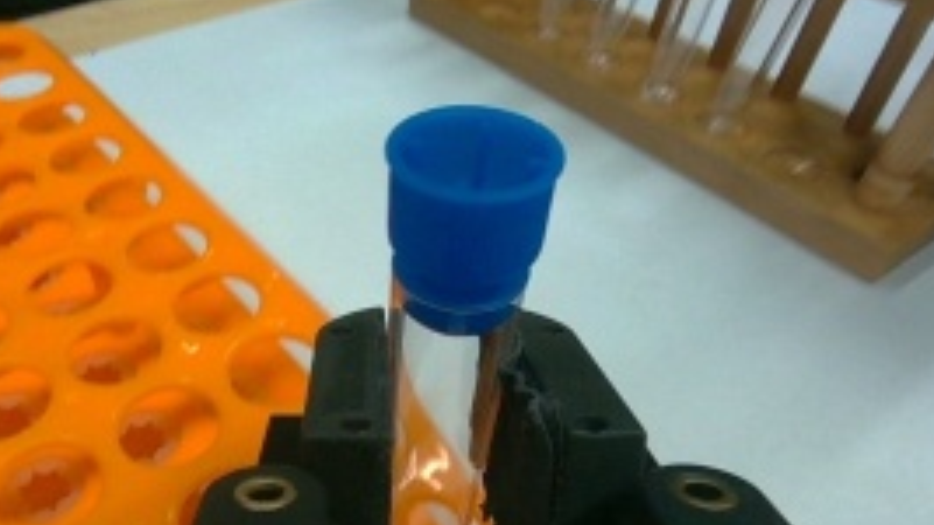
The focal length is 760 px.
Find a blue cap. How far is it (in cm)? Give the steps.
Location: (473, 155)
Edge pixels: (473, 106), (473, 330)
Apparent size = 330 − 106 = 224 px
Actual size ≈ 2.2 cm
Distance from the camera = focal length × actual size / apparent size = 760 × 2.2 / 224 = 7.5 cm
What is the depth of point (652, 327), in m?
0.227
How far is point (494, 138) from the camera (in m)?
0.072
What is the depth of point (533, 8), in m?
0.346
